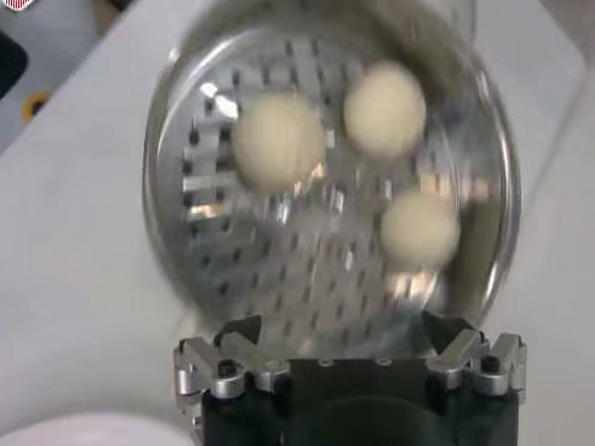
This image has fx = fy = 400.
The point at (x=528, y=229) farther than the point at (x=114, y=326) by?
186 mm
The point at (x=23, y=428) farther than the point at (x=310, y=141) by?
70 mm
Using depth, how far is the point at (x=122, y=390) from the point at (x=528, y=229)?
603 mm
